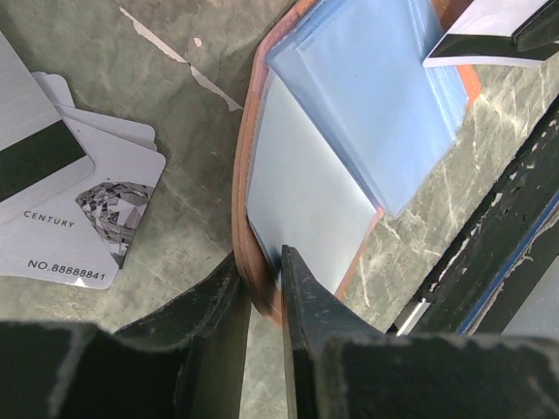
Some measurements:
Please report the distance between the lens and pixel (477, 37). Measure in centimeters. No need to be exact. 18 centimeters
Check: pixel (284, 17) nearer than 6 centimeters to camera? no
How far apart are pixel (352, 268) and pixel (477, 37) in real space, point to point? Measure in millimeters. 121 millimeters
